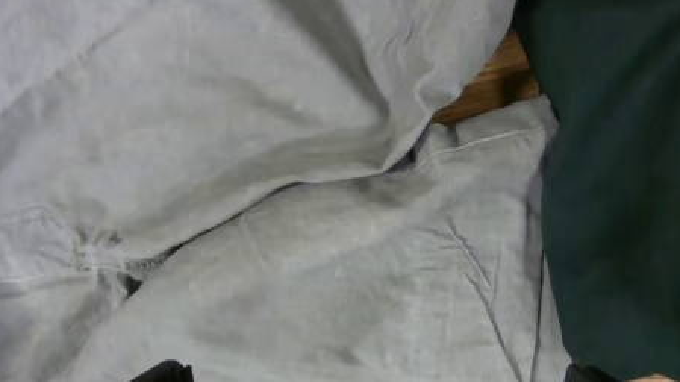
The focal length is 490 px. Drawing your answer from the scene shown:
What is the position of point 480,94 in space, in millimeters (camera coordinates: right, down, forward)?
(63, -43, 215)

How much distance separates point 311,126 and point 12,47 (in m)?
0.22

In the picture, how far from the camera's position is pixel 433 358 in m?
0.24

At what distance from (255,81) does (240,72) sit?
10 mm

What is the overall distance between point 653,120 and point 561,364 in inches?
4.63

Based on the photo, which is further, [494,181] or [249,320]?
[249,320]

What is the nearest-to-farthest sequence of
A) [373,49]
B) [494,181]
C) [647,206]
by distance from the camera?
1. [647,206]
2. [494,181]
3. [373,49]

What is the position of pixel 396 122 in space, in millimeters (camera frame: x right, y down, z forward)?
(25, -30, 213)

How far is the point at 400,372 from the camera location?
0.25m

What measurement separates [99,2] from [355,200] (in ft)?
0.70

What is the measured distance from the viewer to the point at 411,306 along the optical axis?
0.24 m

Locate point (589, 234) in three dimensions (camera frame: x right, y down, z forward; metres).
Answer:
(0.093, 0.016, 0.175)

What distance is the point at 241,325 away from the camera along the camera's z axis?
271 millimetres

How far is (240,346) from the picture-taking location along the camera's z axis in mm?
283

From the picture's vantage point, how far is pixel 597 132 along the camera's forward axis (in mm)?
166

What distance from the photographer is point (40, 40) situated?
0.32 meters

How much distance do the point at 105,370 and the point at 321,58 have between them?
240mm

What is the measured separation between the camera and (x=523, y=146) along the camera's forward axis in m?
0.18

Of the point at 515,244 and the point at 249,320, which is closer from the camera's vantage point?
the point at 515,244

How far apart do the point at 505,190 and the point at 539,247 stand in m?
0.03

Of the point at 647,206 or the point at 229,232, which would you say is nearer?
the point at 647,206

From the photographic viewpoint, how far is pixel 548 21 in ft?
0.56

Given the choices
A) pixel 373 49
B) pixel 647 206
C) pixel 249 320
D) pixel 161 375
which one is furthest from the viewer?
pixel 249 320
